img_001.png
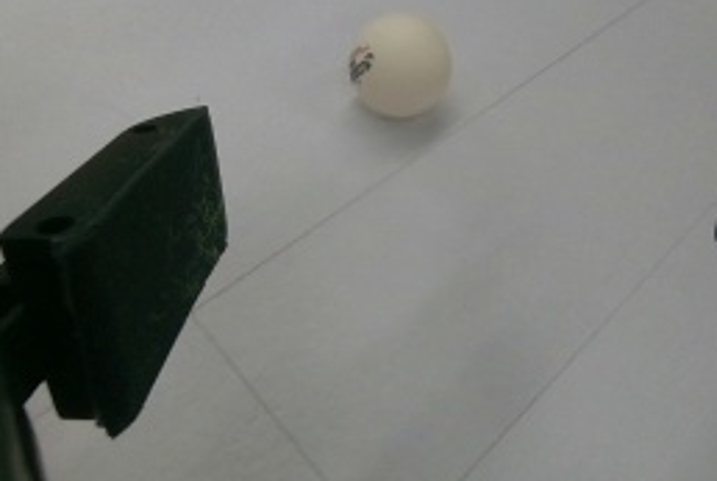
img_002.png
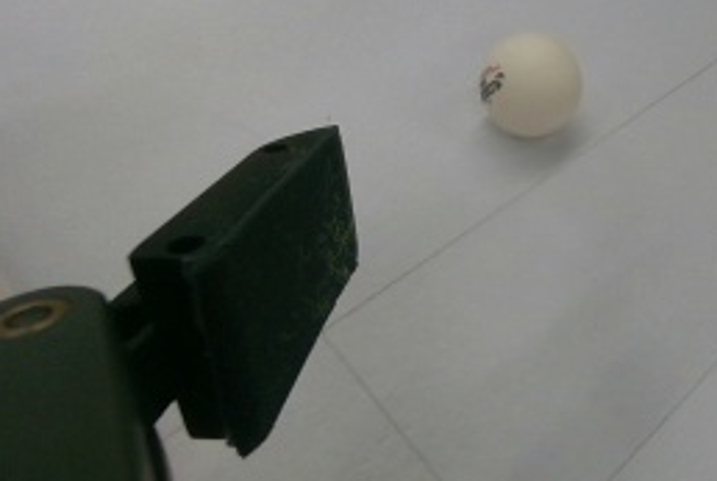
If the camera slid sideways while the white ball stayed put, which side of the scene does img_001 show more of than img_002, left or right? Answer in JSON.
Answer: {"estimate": "right"}
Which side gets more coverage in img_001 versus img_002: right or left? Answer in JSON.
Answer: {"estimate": "right"}
